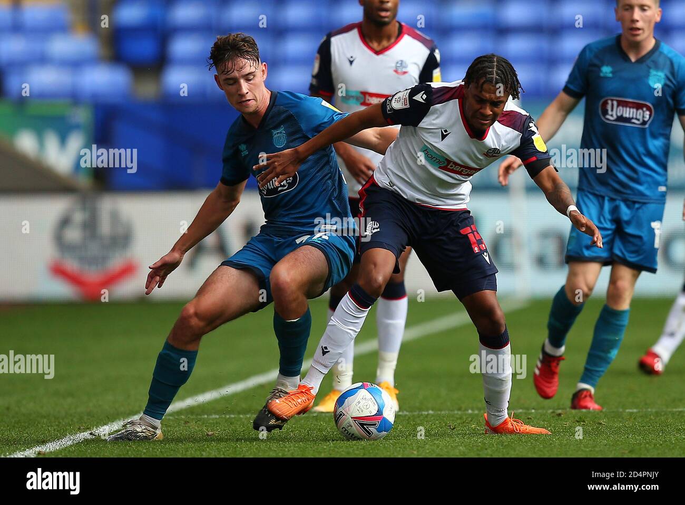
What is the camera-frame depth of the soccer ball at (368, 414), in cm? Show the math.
Edge pixels: (333, 411), (396, 411)
Physical size across the view ~ 29.8 cm
Size in the image = 396 - 333 = 63 px
Focal length ~ 990 px
Depth = focal length * physical size / size in the image = 990 * 29.8 / 63 = 468.3 cm
